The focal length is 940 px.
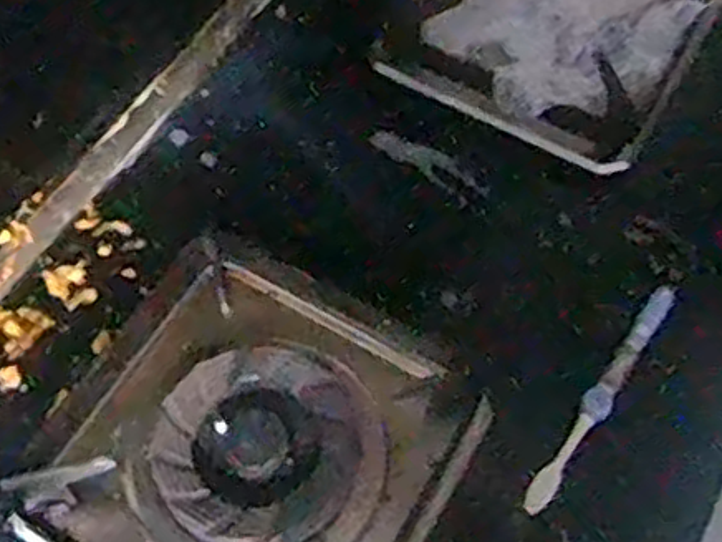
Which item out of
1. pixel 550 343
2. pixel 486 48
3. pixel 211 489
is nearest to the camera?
pixel 211 489

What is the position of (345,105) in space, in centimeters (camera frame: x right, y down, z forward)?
(-1.2, -12.5, 71.2)

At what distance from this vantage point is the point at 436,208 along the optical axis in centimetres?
67.0

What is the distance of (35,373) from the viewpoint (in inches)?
23.68

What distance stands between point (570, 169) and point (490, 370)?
0.177 metres

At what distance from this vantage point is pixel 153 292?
63.6 cm

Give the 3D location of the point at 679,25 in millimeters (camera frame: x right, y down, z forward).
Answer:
(236, -182, 698)

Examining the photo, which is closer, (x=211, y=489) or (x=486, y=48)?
(x=211, y=489)

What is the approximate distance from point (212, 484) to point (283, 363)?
0.083 metres

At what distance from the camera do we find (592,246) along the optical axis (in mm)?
652

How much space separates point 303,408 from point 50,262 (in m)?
0.208

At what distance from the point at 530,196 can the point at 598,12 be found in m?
0.147

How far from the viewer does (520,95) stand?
2.185 feet

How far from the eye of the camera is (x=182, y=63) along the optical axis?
2.352 feet

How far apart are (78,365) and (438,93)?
0.329 meters

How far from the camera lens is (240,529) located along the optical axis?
0.540 metres

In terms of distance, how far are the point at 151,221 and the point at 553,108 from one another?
0.293 metres

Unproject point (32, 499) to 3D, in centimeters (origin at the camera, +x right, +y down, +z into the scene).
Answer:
(-19.0, 13.2, 54.8)

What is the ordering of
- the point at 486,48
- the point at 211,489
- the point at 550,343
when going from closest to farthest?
the point at 211,489, the point at 550,343, the point at 486,48

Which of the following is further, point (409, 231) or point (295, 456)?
point (409, 231)

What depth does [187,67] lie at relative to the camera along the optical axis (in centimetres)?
71.7

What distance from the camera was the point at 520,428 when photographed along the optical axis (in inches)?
22.79

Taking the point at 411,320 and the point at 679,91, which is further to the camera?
the point at 679,91
